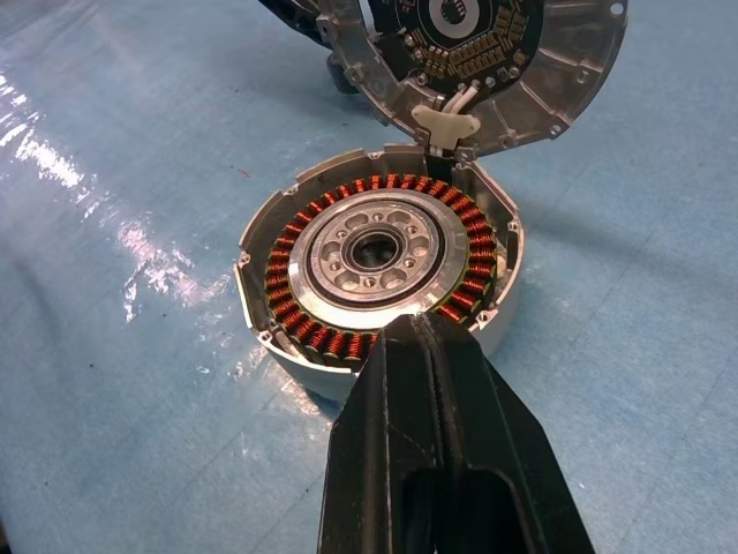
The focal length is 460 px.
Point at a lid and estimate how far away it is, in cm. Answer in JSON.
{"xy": [477, 77], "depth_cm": 14.7}
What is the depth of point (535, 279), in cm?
16.8
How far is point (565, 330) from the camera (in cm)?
15.4
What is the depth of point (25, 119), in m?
0.35
